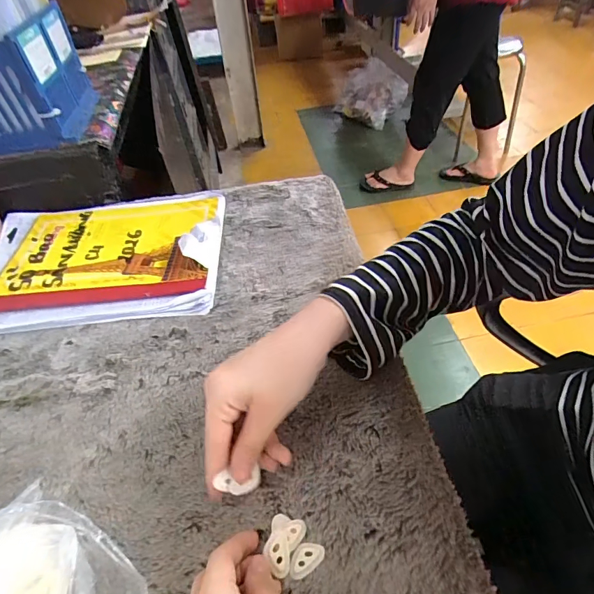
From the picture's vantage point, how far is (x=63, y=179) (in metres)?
0.558

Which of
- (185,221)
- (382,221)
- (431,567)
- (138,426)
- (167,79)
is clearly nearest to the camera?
(431,567)

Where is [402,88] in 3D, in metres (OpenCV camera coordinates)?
(0.585, -1.156, 2.255)

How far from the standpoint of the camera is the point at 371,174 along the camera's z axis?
1807mm

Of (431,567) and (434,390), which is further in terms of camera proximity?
(434,390)

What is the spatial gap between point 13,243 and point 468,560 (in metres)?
0.609

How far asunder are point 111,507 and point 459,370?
3.425ft

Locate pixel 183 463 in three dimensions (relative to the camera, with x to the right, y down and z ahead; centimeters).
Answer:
(-9.0, 13.2, 33.2)

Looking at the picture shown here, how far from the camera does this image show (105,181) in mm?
569

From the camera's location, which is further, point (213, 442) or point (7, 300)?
point (7, 300)

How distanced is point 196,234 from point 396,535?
14.83 inches

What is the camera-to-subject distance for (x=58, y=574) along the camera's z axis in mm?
259

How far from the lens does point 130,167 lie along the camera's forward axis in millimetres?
830

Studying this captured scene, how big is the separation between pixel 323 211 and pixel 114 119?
1.169 ft

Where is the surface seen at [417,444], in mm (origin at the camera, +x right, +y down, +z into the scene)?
(95, 116, 322)

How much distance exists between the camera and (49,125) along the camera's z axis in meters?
0.534

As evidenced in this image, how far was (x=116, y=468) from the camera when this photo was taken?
13.17 inches

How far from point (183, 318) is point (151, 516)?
192 millimetres

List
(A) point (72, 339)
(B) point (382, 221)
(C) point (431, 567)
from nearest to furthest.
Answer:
(C) point (431, 567)
(A) point (72, 339)
(B) point (382, 221)

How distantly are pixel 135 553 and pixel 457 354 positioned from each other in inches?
41.69

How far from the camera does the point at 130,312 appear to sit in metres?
0.445

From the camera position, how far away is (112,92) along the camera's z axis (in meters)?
0.672

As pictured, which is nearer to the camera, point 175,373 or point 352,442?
point 352,442
